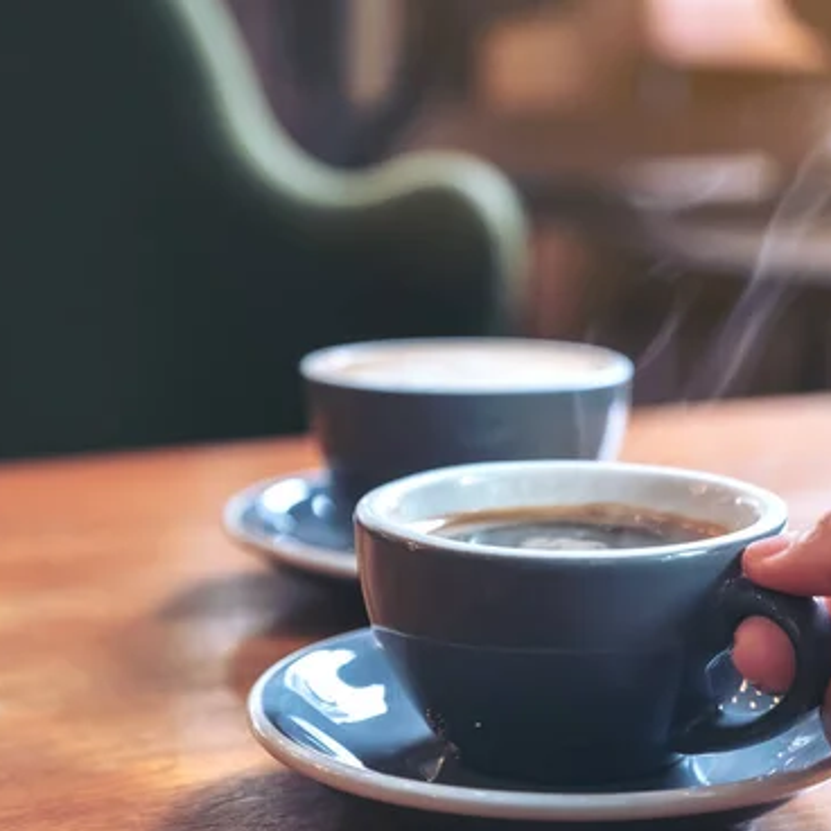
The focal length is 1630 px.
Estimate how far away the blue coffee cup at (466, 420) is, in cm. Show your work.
Opposite edges: (314, 430), (633, 372)
Actual size ≈ 14.1 cm
Apparent size = sqrt((633 - 314)^2 + (430 - 372)^2) = 324 px
Depth = focal length * actual size / apparent size = 1630 * 14.1 / 324 = 70.9 cm
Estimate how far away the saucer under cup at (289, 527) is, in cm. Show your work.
Opposite edges: (221, 524), (352, 524)
Actual size ≈ 5.9 cm
Apparent size = 352 - 221 = 131 px
Depth = focal length * actual size / apparent size = 1630 * 5.9 / 131 = 73.4 cm
